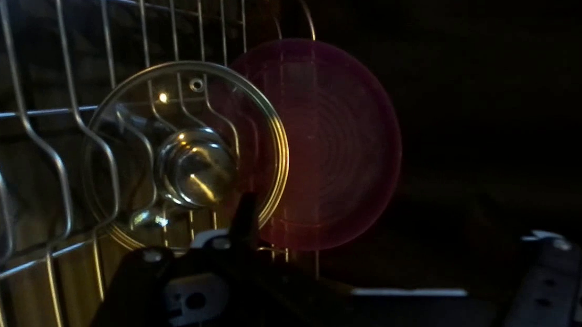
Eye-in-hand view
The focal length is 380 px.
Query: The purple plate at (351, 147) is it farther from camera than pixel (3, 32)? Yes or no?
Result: Yes
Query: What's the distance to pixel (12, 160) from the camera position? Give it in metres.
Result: 0.233 m
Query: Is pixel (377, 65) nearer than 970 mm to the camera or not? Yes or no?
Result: Yes
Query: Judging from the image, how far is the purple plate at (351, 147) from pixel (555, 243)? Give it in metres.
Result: 0.216 m
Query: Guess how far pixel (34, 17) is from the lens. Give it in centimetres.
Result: 23.8 cm
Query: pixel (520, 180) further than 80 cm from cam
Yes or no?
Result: No
